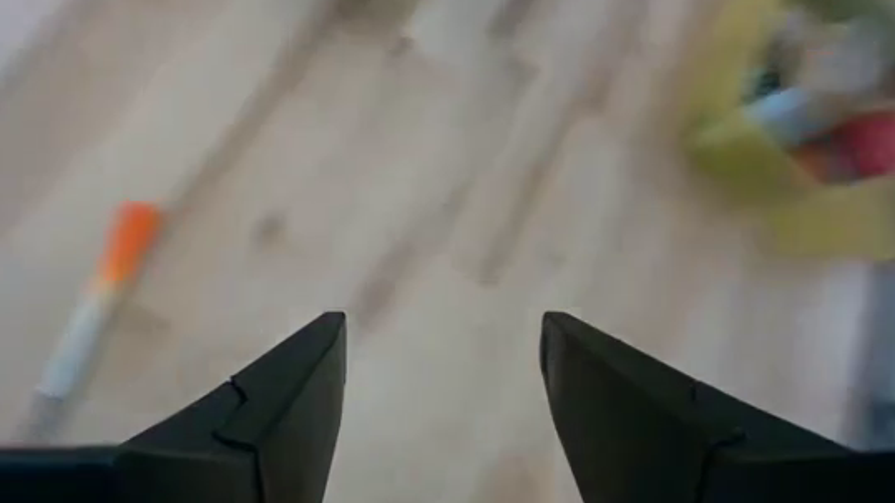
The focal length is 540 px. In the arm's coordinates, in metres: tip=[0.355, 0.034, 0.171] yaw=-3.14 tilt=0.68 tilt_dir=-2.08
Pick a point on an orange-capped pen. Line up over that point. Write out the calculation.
Orange-capped pen: pixel (97, 309)
Where the gripper would land: (290, 352)
Offset right in the image ≈ -0.091 m
Offset up in the image ≈ 0.019 m
Image right, in the arm's axes = (cos(yaw), sin(yaw)) = (cos(-3.14), sin(-3.14)) = (-1.000, -0.002)
Image up, in the arm's axes = (-sin(yaw), cos(yaw)) = (0.002, -1.000)
Move = offset right × image right + offset up × image up = -0.091 × (-1.000, -0.002) + 0.019 × (0.002, -1.000) = (0.091, -0.019) m
Goal = tip + move = (0.355, 0.034) + (0.091, -0.019) = (0.446, 0.015) m
Length of the move = √(0.091² + (-0.019)²) = 0.093 m
Lined up before moving (within 0.02 m)? 0.093 ≥ 0.02, so no
